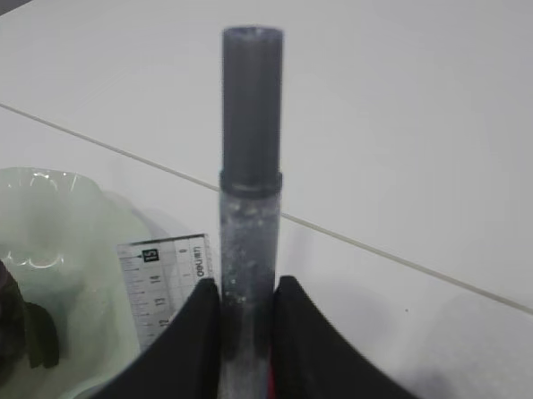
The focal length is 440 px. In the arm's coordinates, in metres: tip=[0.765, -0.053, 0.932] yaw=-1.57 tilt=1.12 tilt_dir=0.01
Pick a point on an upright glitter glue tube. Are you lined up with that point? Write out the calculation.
Upright glitter glue tube: pixel (251, 152)
Spot straight below the gripper: (243, 290)
Offset right in the image ≈ 0.002 m
Offset up in the image ≈ 0.007 m
Image right, in the arm's axes = (cos(yaw), sin(yaw)) = (cos(-1.57), sin(-1.57)) = (0.001, -1.000)
Image up, in the arm's axes = (-sin(yaw), cos(yaw)) = (1.000, 0.001)
Move = offset right · image right + offset up · image up = 0.002 · (0.001, -1.000) + 0.007 · (1.000, 0.001) = (0.007, -0.002) m
New position = tip + move = (0.765, -0.053) + (0.007, -0.002) = (0.772, -0.055) m
Length of the move = √(0.007² + (-0.002)²) = 0.007 m
Lined up (within 0.02 m)? 0.007 < 0.02, so yes
